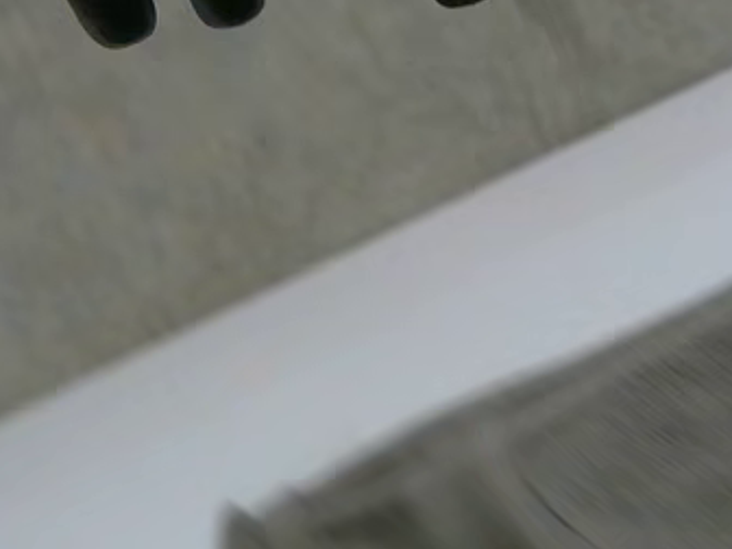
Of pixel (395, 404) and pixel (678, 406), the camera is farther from pixel (395, 404).
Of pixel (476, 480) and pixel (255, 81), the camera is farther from pixel (255, 81).
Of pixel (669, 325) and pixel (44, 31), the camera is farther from pixel (44, 31).
